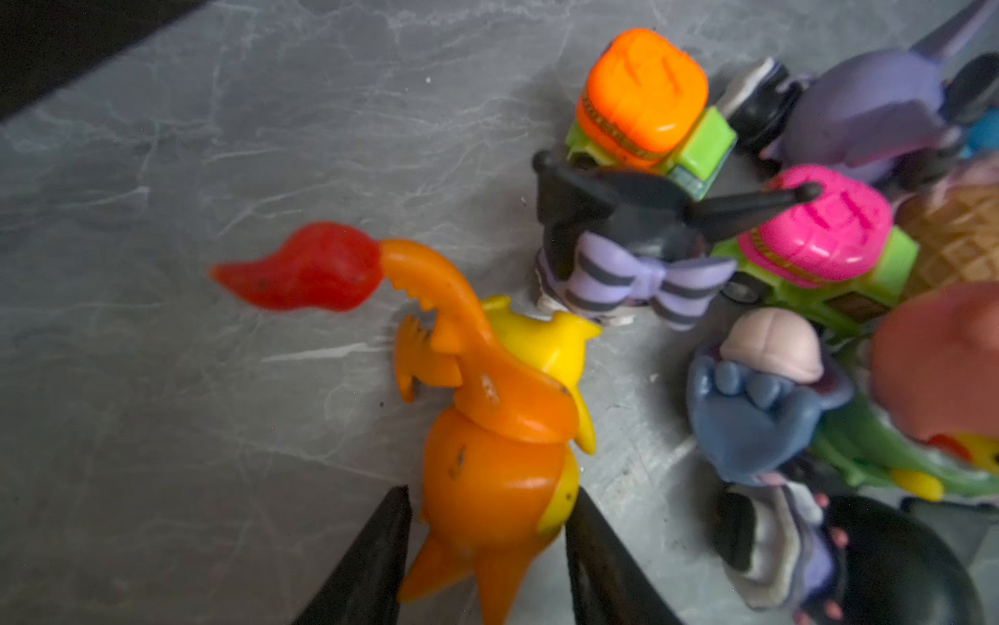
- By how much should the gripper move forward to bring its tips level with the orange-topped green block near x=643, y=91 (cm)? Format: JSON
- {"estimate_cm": 3.9}
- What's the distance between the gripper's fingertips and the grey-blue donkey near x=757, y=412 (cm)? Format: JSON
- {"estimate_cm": 7.4}
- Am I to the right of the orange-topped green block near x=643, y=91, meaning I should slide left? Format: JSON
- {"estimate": false}
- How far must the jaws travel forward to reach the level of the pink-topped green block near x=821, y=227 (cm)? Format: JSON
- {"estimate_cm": 2.5}
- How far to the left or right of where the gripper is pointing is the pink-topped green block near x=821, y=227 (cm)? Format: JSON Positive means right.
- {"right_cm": 8.5}
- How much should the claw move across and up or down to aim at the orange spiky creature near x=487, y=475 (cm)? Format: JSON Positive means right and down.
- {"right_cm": 0.1, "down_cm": -2.6}
